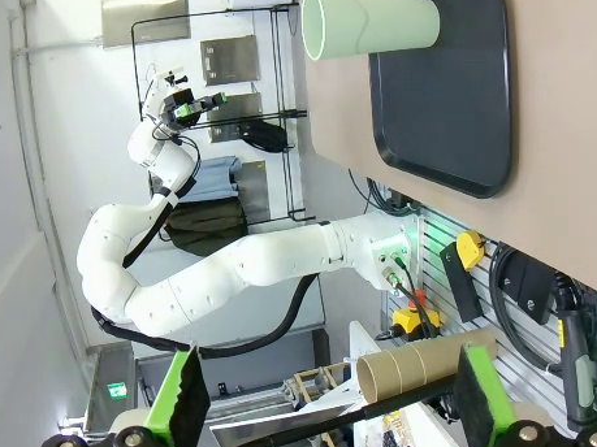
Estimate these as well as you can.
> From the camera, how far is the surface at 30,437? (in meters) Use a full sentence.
The photo places the surface at 30,437 at a depth of 2.76 m.
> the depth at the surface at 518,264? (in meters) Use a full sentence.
The surface at 518,264 lies at roughly 0.67 m from the camera.
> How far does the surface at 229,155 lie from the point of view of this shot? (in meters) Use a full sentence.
The distance from the camera to the surface at 229,155 is 4.42 m.
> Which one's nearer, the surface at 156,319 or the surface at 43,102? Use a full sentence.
Between the surface at 156,319 and the surface at 43,102, the one closer to the camera is the surface at 156,319.
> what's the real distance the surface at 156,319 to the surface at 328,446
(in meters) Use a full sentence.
Going straight from the surface at 156,319 to the surface at 328,446 covers 2.44 m.
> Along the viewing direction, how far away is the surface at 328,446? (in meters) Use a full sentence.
The camera is separated from the surface at 328,446 by 2.93 m.
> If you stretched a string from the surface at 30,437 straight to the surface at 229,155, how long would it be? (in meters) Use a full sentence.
Going straight from the surface at 30,437 to the surface at 229,155 covers 3.01 m.
